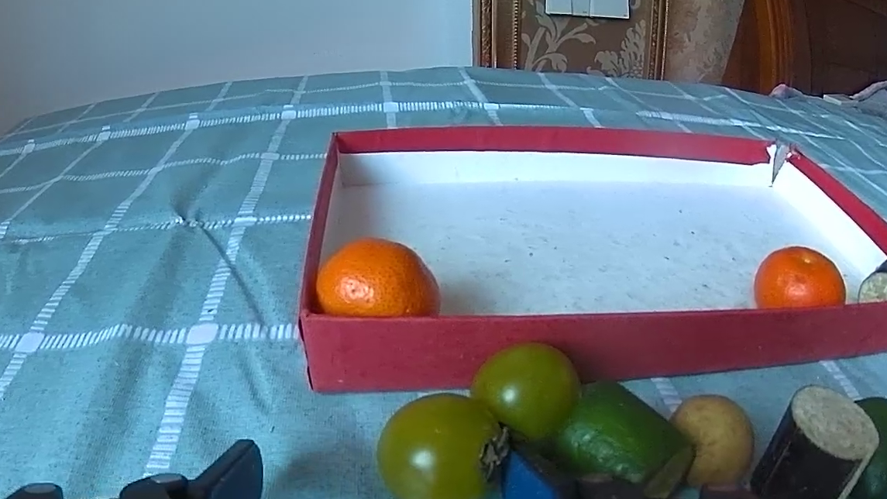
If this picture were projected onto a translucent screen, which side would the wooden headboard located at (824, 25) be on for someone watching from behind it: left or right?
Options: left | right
left
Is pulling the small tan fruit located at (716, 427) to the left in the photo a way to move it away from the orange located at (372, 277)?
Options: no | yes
no
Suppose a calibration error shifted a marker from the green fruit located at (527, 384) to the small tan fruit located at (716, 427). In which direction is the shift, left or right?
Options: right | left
right
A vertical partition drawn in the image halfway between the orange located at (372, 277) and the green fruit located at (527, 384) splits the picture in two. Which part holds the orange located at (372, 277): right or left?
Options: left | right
left
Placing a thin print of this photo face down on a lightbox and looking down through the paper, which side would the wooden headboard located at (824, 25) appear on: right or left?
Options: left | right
left
